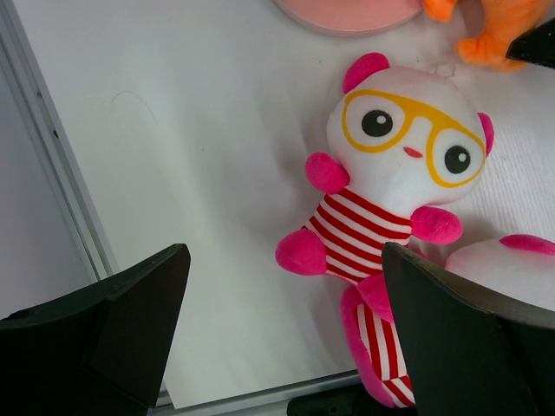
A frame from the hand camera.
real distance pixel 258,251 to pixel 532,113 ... 27.5 centimetres.
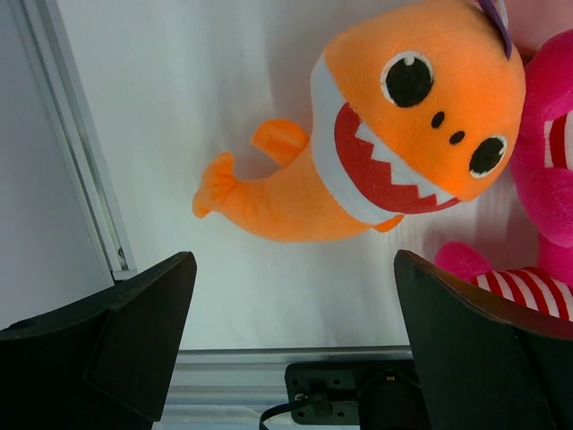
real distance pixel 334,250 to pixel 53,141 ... 28.2 centimetres.
